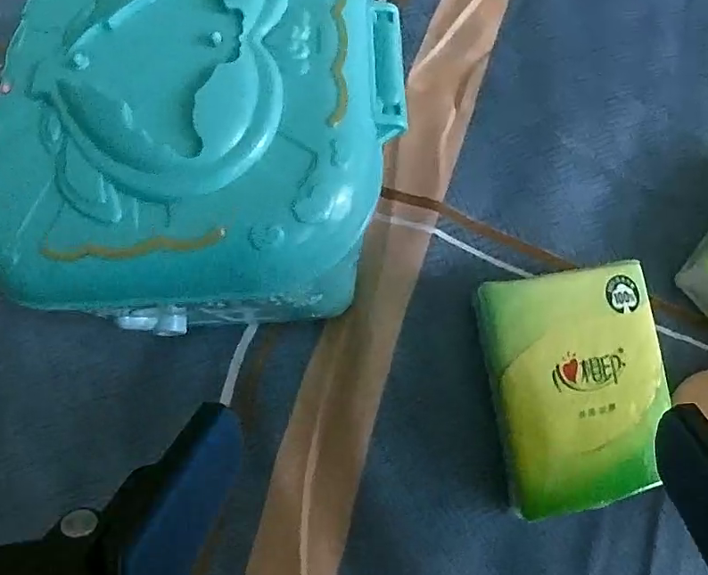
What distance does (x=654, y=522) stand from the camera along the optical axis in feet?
0.443

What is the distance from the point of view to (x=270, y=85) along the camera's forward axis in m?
0.082

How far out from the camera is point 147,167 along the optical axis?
7.9 cm

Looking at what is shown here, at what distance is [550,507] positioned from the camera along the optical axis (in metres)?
0.121

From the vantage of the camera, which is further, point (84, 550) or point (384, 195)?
point (384, 195)

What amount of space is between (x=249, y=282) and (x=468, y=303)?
0.085m

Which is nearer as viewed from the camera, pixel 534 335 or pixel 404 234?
pixel 534 335

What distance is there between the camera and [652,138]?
0.167 metres

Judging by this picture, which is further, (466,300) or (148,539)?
(466,300)

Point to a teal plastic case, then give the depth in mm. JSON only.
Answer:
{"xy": [181, 127], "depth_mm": 80}

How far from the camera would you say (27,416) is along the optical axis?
0.476 ft

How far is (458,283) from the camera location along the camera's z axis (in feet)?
0.508

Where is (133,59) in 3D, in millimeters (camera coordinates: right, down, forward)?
(-39, -38, 83)

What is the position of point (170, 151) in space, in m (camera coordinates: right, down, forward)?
(-0.029, -0.020, 0.079)

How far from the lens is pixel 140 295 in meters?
0.084

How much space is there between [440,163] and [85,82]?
0.111m

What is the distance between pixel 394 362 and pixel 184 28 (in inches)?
3.99

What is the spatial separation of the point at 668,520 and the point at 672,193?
10.9 centimetres
